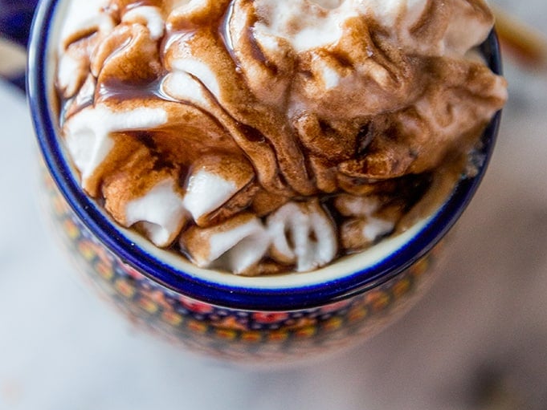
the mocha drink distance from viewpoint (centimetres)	24
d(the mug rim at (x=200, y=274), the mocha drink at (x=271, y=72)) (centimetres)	4
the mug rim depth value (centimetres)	25
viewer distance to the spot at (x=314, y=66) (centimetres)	24
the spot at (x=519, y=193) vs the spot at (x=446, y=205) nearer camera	spot at (x=446, y=205)
